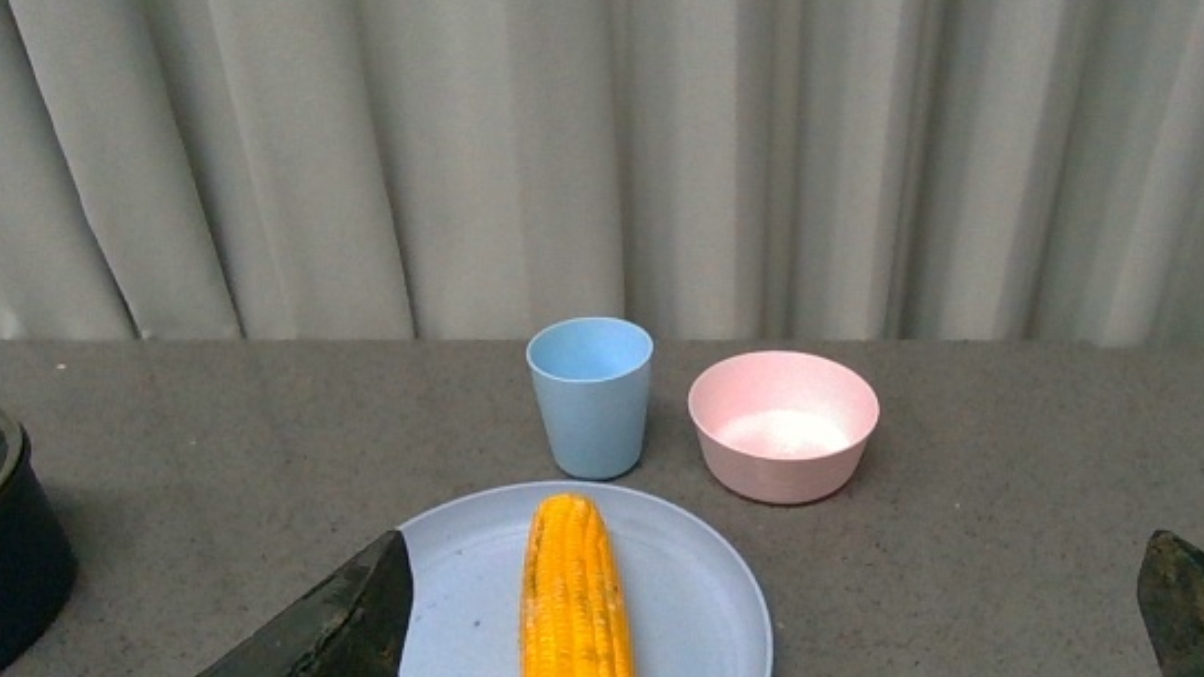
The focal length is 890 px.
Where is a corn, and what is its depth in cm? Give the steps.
Location: (578, 664)
Edge pixels: (520, 639), (627, 631)
Size in the image = sqrt((627 - 520)^2 + (639 - 631)^2) = 107 px
Physical size ≈ 4.7 cm
Depth = focal length * physical size / size in the image = 890 * 4.7 / 107 = 39.1 cm
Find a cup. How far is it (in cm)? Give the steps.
Location: (611, 345)
Edge pixels: (536, 398), (647, 398)
Size in the image = 647 - 536 = 111 px
Physical size ≈ 6.7 cm
Depth = focal length * physical size / size in the image = 890 * 6.7 / 111 = 53.7 cm
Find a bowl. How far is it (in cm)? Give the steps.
Location: (785, 420)
Edge pixels: (696, 427), (874, 427)
Size in the image = 874 - 696 = 178 px
Physical size ≈ 11.3 cm
Depth = focal length * physical size / size in the image = 890 * 11.3 / 178 = 56.5 cm
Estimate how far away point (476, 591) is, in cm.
47.1
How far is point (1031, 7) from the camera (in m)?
0.60
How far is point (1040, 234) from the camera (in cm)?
68.8
